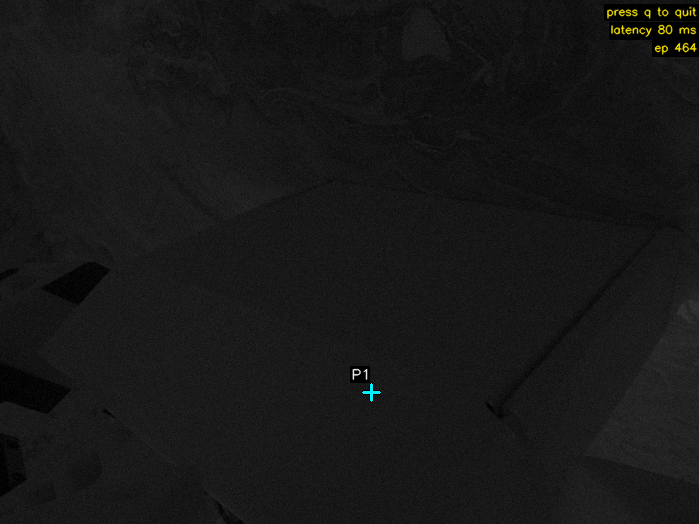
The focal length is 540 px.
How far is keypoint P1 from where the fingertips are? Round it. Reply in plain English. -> roughly 2 cm
